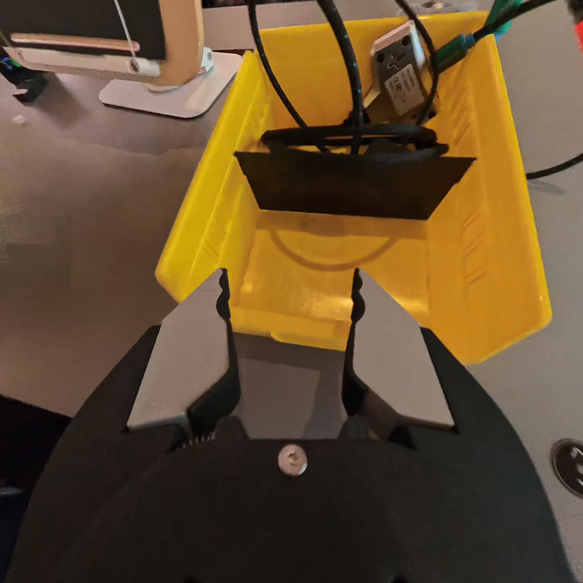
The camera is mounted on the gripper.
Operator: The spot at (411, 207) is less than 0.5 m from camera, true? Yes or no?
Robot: Yes.
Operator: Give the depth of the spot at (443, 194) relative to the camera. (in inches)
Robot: I'd say 8.7 in.
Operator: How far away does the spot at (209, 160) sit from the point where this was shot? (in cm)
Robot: Maybe 18.8 cm.
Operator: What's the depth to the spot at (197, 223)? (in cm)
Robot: Estimated at 18.0 cm.
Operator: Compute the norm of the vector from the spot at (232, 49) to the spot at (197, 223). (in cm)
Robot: The distance is about 46.8 cm.
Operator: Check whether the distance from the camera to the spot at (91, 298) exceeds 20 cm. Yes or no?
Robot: Yes.
